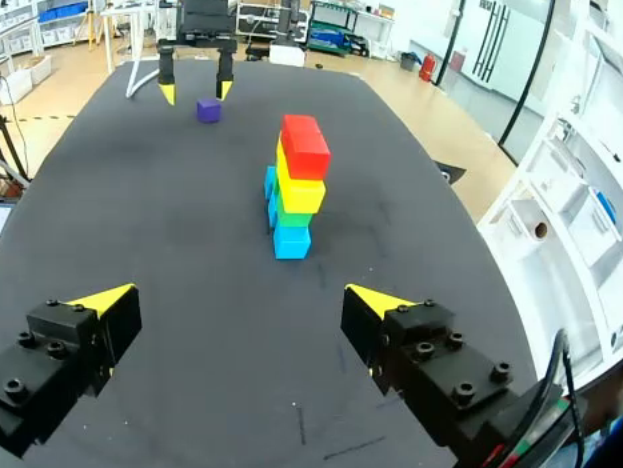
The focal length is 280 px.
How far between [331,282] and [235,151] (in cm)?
23.0

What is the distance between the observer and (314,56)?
3.19 m

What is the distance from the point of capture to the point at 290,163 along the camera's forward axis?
231 mm

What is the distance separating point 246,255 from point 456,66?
519.0 cm

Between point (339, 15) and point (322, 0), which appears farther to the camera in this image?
point (339, 15)

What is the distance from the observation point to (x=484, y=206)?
1934 mm

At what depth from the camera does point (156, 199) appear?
29.2cm

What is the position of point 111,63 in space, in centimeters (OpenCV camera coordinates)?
(-161.3, -139.6, 157.4)

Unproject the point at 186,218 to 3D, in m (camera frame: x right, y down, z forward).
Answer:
(-0.137, -0.016, 0.289)

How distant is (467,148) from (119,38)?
4.65 meters

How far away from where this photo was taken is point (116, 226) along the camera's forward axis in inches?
9.99

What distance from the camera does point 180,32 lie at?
304mm

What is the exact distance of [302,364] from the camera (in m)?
0.23

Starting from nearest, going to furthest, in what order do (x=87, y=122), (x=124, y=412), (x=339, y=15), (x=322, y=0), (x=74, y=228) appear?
(x=124, y=412)
(x=74, y=228)
(x=87, y=122)
(x=322, y=0)
(x=339, y=15)

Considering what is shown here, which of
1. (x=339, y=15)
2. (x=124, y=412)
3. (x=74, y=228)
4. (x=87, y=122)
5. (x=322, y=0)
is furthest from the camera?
(x=339, y=15)

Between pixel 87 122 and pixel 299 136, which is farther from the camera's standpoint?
pixel 87 122

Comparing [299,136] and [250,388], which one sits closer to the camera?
[250,388]

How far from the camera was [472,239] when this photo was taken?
397mm

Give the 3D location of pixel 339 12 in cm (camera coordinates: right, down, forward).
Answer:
(61.1, -322.8, 326.3)

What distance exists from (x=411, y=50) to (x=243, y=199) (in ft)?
17.56

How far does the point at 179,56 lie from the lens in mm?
2367

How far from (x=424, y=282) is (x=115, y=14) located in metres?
2.30

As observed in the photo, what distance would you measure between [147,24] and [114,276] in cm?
424.7
